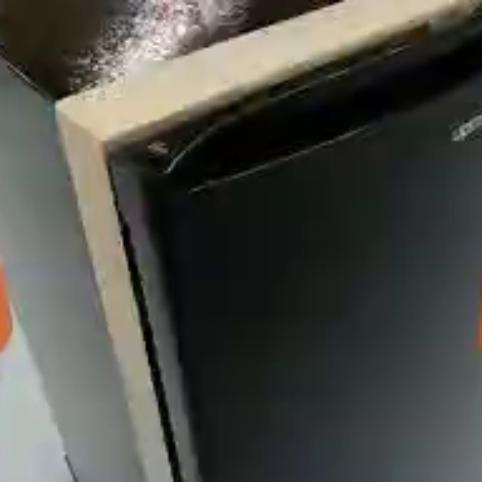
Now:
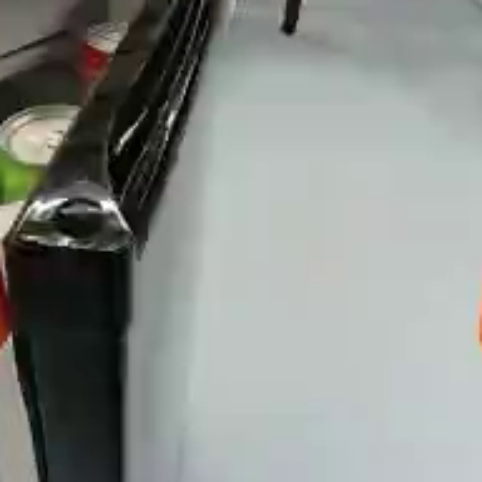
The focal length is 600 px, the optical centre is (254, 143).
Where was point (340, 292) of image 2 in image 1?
out of view
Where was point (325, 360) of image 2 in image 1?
out of view
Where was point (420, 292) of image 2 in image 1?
out of view
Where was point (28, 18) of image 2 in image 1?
hidden
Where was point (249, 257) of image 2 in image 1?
out of view
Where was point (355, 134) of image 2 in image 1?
out of view
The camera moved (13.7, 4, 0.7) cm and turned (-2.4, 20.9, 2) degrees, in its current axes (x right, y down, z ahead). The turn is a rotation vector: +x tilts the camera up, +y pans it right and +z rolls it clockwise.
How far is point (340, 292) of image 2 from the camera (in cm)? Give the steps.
In image 1: out of view, so can't triangulate
Depth ≈ 125.5 cm
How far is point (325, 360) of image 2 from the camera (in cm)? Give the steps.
In image 1: out of view, so can't triangulate
Depth ≈ 110.7 cm
